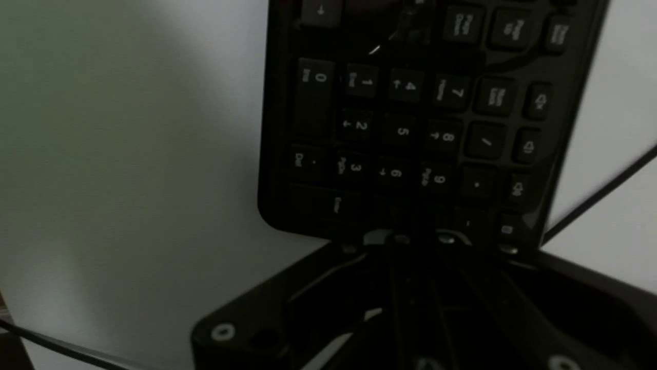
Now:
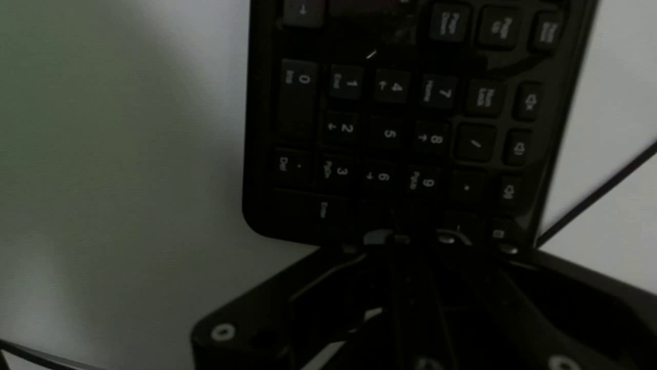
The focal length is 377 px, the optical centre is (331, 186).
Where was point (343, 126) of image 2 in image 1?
[357, 124]
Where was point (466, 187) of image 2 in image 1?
[476, 184]
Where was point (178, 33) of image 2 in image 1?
[197, 31]
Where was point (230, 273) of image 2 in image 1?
[243, 266]
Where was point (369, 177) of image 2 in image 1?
[382, 173]
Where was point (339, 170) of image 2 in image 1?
[352, 167]
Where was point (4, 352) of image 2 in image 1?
[22, 339]
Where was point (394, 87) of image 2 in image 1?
[408, 86]
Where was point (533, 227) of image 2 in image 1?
[540, 224]
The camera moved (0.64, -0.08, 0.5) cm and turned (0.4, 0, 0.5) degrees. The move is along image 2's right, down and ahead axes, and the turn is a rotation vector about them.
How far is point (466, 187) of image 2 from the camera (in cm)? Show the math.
Match in image 1: (476, 184)
Lens distortion: small
Without the rotation = (476, 184) rotated by (-0.4, 0, -0.5) degrees = (476, 185)
Disparity in x = 476 - 466 = 10 px
Pixels from centre = 476 - 331 = 145 px
Depth = (focal length · move right - pixels from centre · move ahead) / disparity = (377 · 0.64 - 145 · 0.5) / 10 = (241.28 - 72.5) / 10 = 168.78 / 10 = 16.9 cm
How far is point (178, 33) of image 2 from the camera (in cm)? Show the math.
Match in image 1: (197, 31)
Lens distortion: small
Without the rotation = (197, 31) rotated by (-0.4, 0, -0.5) degrees = (196, 35)
Disparity in x = 196 - 178 = 18 px
Pixels from centre = 196 - 331 = -135 px
Depth = (focal length · move right - pixels from centre · move ahead) / disparity = (377 · 0.64 - (-135) · 0.5) / 18 = (241.28 - (-67.5)) / 18 = 308.78 / 18 = 17.2 cm
